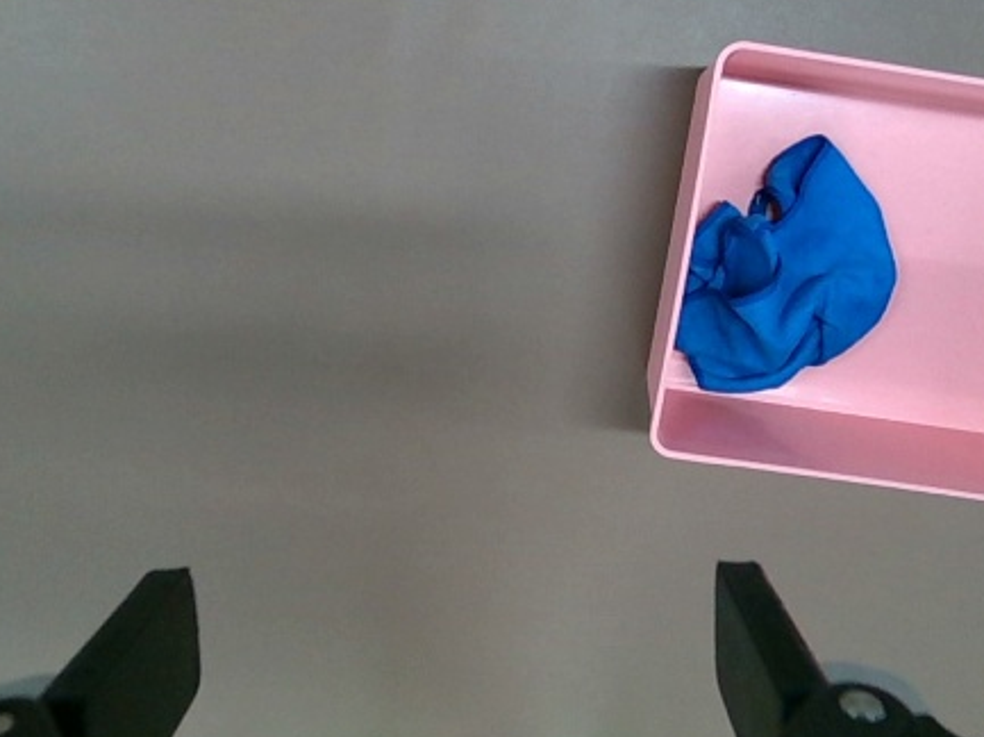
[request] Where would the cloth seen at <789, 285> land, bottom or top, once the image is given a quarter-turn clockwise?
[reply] bottom
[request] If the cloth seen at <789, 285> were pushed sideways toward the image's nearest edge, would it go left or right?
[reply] right
